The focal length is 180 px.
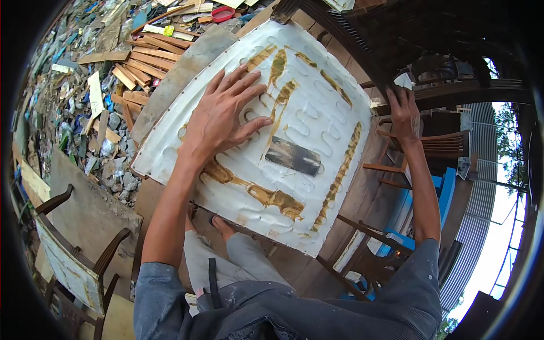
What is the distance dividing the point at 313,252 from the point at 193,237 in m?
0.482

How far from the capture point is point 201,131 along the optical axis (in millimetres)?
240

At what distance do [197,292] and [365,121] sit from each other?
0.727 metres

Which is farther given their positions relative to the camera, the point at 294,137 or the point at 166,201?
the point at 294,137

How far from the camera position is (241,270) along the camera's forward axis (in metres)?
0.535

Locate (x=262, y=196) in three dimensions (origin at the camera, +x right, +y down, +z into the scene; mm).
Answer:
(-26, 58, 333)

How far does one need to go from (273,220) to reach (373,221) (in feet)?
7.045

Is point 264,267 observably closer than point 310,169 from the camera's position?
No

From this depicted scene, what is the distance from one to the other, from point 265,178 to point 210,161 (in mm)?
104

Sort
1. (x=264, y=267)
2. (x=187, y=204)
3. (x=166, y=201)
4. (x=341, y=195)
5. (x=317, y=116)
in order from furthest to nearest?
(x=264, y=267), (x=341, y=195), (x=317, y=116), (x=187, y=204), (x=166, y=201)

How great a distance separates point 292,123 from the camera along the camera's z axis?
33.3 centimetres

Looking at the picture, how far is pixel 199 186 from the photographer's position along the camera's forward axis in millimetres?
289

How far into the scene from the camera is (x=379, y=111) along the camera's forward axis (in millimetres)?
430

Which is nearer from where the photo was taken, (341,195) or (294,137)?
(294,137)

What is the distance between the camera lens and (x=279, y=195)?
1.129ft

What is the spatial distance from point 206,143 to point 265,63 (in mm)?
198

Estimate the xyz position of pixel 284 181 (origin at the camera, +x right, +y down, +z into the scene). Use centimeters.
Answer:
(1.6, 2.8, 33.9)

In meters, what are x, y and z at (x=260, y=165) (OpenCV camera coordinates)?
(-0.029, -0.001, 0.318)

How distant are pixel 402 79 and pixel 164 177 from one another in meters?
1.867

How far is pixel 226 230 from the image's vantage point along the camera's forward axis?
0.865 metres

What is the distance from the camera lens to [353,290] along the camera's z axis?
2.866 ft

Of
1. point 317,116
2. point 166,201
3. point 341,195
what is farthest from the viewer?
point 341,195

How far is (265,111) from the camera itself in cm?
31.0
